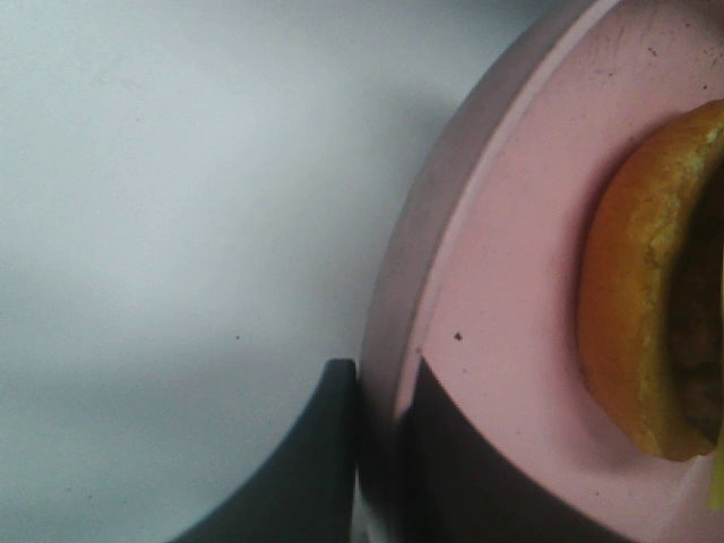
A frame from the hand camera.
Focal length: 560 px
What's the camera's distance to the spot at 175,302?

18.8 centimetres

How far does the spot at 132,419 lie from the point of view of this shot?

18.5 centimetres

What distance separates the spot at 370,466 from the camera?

9.6 centimetres

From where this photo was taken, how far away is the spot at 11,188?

15.3 centimetres

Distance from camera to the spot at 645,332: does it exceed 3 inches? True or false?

True

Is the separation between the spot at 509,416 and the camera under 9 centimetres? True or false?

False

